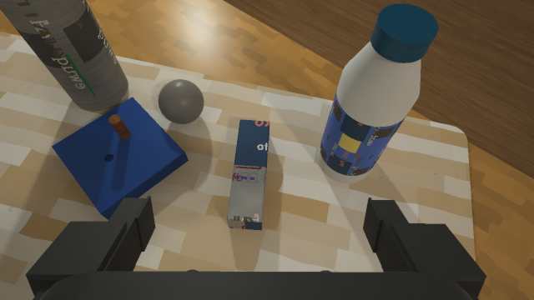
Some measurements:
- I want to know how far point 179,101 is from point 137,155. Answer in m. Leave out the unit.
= 0.06
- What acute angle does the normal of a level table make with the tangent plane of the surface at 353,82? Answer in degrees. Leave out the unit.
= 21
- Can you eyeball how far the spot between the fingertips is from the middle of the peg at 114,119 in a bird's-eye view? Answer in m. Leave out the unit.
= 0.16
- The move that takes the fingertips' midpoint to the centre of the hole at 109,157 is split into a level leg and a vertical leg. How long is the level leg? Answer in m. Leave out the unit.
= 0.15
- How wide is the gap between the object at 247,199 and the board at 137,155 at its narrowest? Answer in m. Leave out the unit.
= 0.04
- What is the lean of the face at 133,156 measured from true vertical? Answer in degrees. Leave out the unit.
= 90
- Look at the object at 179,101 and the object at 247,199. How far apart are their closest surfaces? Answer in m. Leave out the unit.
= 0.04
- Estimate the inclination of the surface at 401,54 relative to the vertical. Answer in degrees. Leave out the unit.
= 0
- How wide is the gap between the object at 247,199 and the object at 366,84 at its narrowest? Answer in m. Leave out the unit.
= 0.04
